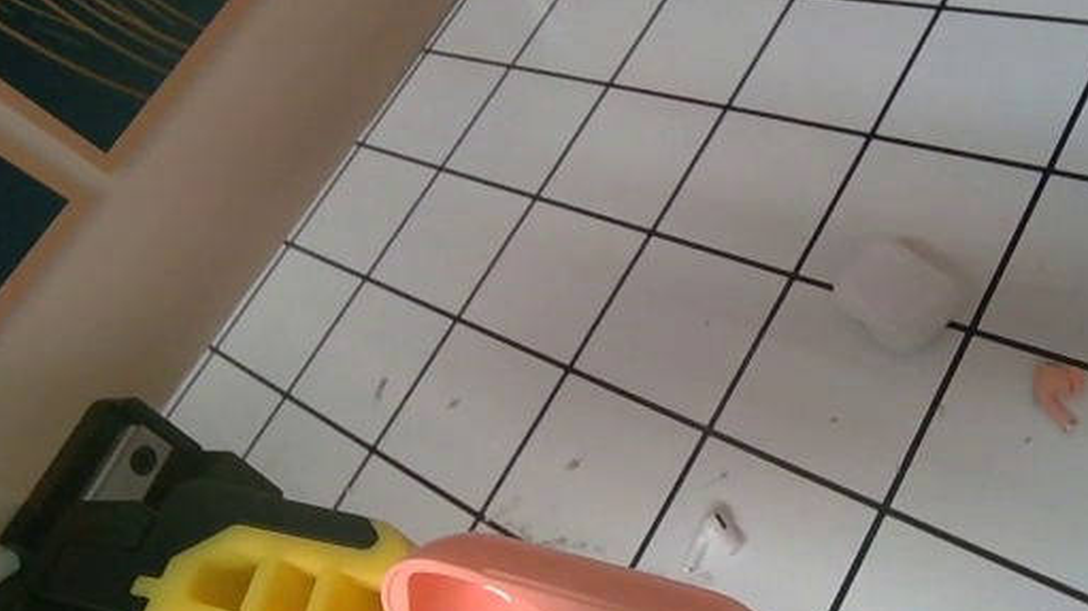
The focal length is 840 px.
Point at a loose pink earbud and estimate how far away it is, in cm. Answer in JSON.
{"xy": [1059, 390], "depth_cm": 38.2}
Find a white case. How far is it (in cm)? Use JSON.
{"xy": [897, 292], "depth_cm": 42.3}
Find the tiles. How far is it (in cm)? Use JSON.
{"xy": [646, 160], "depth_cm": 55.3}
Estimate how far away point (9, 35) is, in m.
0.55
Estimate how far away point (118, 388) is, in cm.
66.7
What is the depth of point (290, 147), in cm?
72.4
